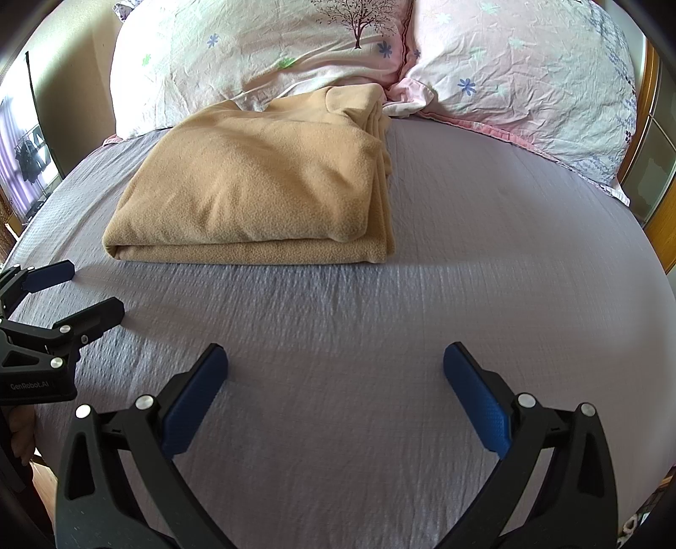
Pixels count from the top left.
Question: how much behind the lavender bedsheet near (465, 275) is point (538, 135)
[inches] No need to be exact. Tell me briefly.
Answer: Just about 4in.

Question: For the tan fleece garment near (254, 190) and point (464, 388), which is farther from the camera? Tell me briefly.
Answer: Probably the tan fleece garment near (254, 190).

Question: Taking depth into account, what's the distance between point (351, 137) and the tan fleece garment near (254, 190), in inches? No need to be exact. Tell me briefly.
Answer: Close to 2in.

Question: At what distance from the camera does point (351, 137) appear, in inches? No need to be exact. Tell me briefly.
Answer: Maybe 5in.

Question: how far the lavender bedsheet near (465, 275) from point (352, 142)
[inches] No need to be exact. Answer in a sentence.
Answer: That's roughly 4in.

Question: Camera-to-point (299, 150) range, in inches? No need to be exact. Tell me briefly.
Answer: About 5in.

